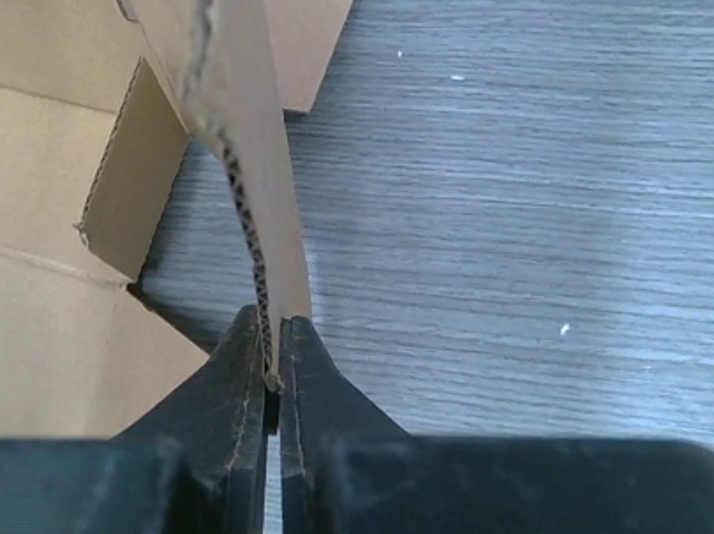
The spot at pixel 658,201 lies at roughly 225 millimetres from the camera.
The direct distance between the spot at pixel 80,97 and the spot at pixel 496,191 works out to 151 millimetres.
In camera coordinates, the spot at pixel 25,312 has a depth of 240 millimetres.
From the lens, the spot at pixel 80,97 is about 240 millimetres away.
